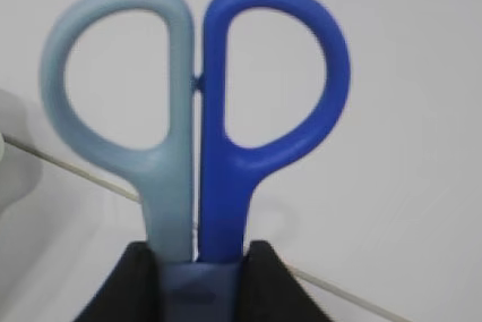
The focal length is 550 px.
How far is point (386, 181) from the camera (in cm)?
32.9
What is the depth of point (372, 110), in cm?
37.8
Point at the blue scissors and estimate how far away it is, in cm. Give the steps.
Position in the image: (158, 170)
Endpoints: (52, 123), (335, 123)
Size in pixels = 335 - 52 = 283 px
True size ≈ 5.3 cm
Depth = focal length * true size / size in pixels = 550 * 5.3 / 283 = 10.3 cm
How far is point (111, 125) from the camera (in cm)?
36.4
